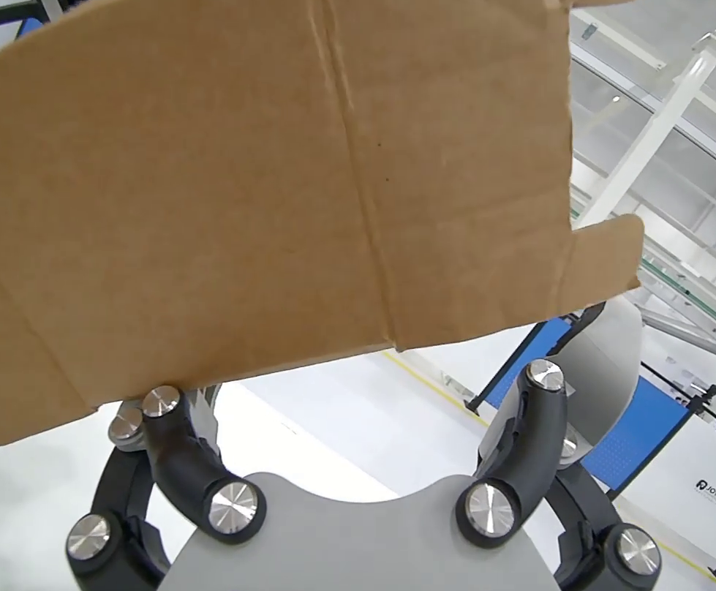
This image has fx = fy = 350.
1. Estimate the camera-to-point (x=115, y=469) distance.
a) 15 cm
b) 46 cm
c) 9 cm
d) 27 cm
c) 9 cm
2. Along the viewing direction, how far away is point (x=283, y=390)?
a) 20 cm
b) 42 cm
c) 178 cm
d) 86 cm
c) 178 cm
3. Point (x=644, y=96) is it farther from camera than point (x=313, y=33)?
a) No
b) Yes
b) Yes
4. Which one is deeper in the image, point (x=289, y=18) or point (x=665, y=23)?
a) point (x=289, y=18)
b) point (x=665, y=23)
b) point (x=665, y=23)
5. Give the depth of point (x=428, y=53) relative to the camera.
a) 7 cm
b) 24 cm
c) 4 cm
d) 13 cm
a) 7 cm
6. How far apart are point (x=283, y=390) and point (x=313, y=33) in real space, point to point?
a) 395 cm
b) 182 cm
b) 182 cm
